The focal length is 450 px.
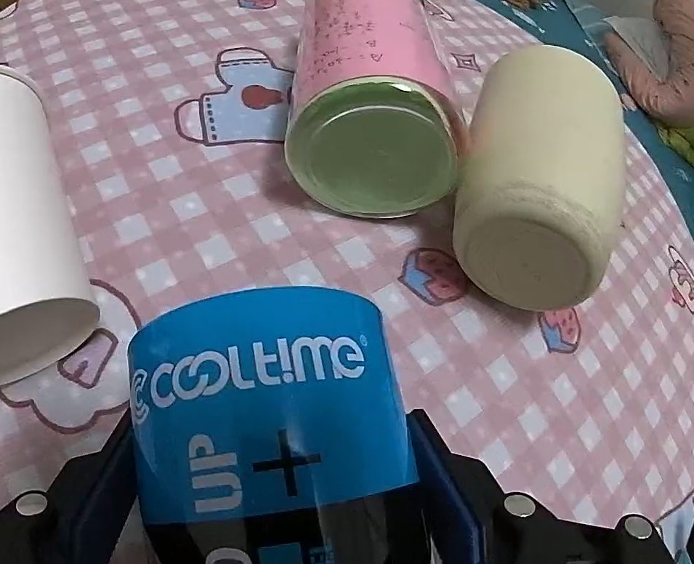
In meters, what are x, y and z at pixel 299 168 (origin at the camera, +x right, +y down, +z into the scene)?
(-0.017, -0.041, 0.160)

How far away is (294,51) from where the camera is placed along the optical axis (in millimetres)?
237

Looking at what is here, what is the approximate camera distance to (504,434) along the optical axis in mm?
156

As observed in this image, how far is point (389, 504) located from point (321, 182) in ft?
0.394

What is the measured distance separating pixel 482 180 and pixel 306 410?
0.107 meters

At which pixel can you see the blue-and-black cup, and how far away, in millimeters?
[275, 488], 71 millimeters

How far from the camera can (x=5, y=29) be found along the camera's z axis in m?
0.199

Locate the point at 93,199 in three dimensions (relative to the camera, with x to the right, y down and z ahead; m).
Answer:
(-0.100, -0.034, 0.156)

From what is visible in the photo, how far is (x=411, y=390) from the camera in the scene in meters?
0.154

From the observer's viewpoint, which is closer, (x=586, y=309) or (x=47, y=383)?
(x=47, y=383)

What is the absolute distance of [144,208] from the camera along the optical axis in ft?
0.525

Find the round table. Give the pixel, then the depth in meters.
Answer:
(203,226), 0.163 meters

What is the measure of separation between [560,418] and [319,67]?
16.5cm

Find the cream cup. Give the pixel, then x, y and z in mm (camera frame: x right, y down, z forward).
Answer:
(544, 160), at (69, -41, 139)

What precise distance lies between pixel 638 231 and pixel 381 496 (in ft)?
0.870

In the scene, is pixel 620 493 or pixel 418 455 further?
pixel 620 493

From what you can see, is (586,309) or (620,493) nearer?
(620,493)

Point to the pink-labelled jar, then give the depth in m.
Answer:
(370, 81), 0.132 m

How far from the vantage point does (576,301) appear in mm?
158

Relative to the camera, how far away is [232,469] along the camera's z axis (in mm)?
71

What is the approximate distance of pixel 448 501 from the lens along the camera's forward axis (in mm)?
81
